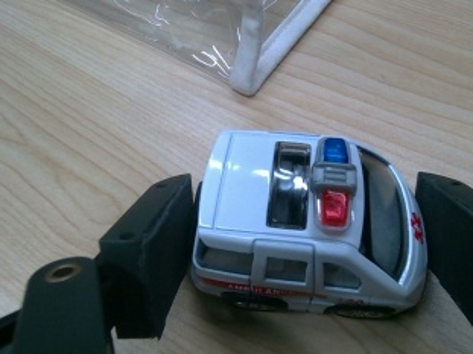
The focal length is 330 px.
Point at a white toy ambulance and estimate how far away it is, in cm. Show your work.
Location: (306, 224)
Endpoints: (198, 215), (425, 233)
Size in the image = sqrt((425 - 198)**2 + (233 - 215)**2) = 228 px
Actual size ~ 5.5 cm
Distance from the camera = focal length * actual size / size in the image = 330 * 5.5 / 228 = 8.0 cm
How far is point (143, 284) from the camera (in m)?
0.062
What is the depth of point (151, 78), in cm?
14.2
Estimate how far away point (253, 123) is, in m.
0.129
